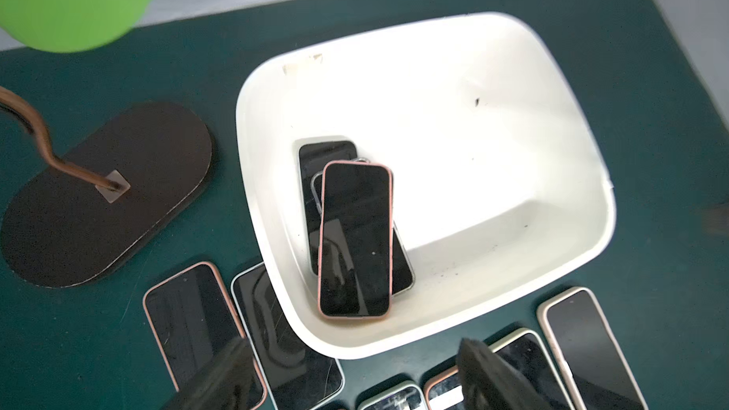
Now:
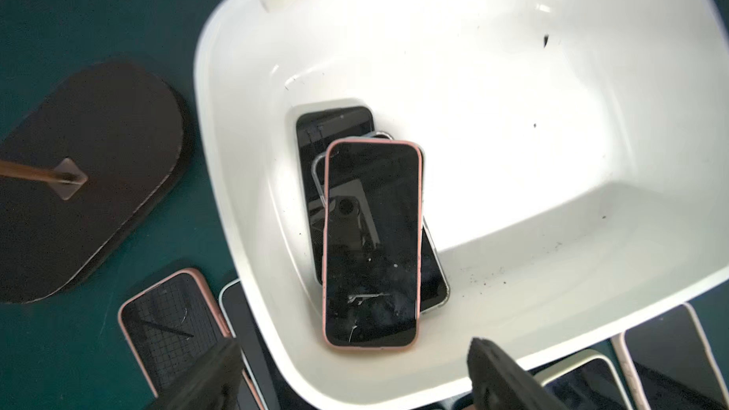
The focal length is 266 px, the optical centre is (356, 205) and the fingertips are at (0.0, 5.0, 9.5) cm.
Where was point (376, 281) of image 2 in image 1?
[359, 265]
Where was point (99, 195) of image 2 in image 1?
[137, 200]
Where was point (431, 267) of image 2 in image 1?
[400, 259]
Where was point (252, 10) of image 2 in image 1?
[277, 73]
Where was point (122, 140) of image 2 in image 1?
[161, 159]
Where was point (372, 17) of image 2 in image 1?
[356, 81]
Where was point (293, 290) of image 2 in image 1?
[294, 274]
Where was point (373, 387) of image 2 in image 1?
[357, 340]
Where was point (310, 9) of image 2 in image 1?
[315, 74]
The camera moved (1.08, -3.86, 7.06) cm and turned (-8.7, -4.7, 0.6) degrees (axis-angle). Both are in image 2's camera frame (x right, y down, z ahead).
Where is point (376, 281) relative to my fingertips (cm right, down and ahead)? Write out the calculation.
Match in image 1: (359, 265)
Lens distortion: small
Without the rotation = (359, 265) rotated by (8.7, 4.7, -0.6) degrees = (381, 224)
Shift in y = 224 - 281 = -57 px
Pixels from centre = 224 - 205 = 19 px
Depth = (focal length · move down - pixels from centre · move ahead) / shift = (266 · (-3.86) - 19 · 7.06) / (-57) = (-1026.76 - 134.14) / (-57) = -1160.9 / (-57) = 20.4 cm
Right of the camera ≈ 1.6 cm
Down from the camera ≈ 5.5 cm
Offset = (right, down, depth) - fingertips = (1.6, 5.5, 20.4) - (0.0, 5.0, 9.5) = (1.6, 0.5, 10.9) cm
Between the fingers? no
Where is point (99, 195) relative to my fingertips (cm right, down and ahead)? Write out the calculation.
Match in image 1: (137, 200)
Lens distortion: small
Without the rotation = (137, 200) rotated by (8.7, 4.7, -0.6) degrees = (169, 163)
Shift in x = 169 - 99 = 70 px
Pixels from centre = 169 - 356 = -187 px
Depth = (focal length · move right - pixels from centre · move ahead) / shift = (266 · 1.08 - (-187) · 7.06) / 70 = (287.28 - (-1320.22)) / 70 = 1607.5 / 70 = 23.0 cm
Right of the camera = (x - centre x) · depth / focal length = (99 - 356) · 23.0 / 266 = -22.2 cm
Down from the camera = (y - centre y) · depth / focal length = (195 - 205) · 23.0 / 266 = -0.9 cm
Offset = (right, down, depth) - fingertips = (-22.2, -0.9, 23.0) - (0.0, 5.0, 9.5) = (-22.2, -5.9, 13.5) cm
Between the fingers? no
